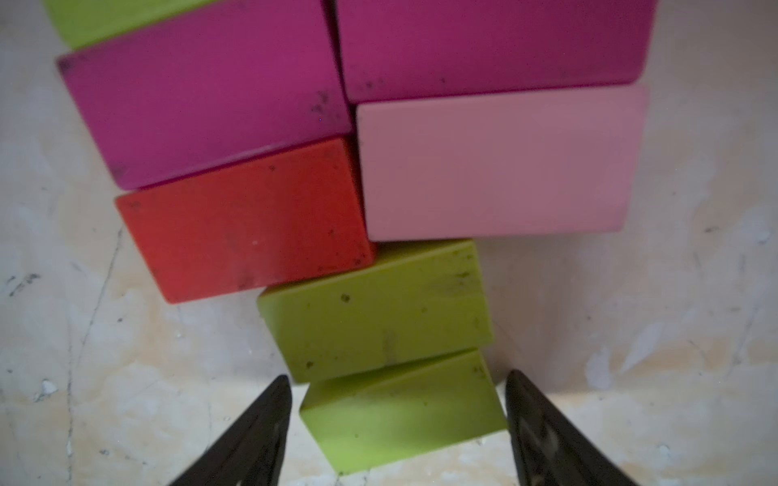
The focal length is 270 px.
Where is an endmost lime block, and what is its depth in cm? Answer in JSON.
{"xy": [400, 414], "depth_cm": 8.4}
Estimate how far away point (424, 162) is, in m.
0.06
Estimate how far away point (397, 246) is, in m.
0.07
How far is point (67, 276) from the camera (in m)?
0.09
